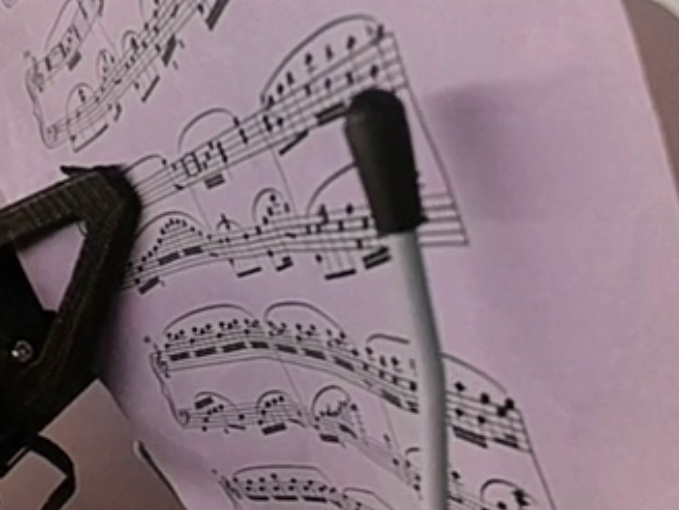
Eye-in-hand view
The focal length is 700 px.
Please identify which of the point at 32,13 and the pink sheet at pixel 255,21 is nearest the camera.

the pink sheet at pixel 255,21

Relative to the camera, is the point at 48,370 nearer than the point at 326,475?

no

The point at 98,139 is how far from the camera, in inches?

roughly 6.8 in

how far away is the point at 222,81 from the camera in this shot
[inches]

roughly 4.8 in

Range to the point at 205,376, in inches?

roughly 7.0 in

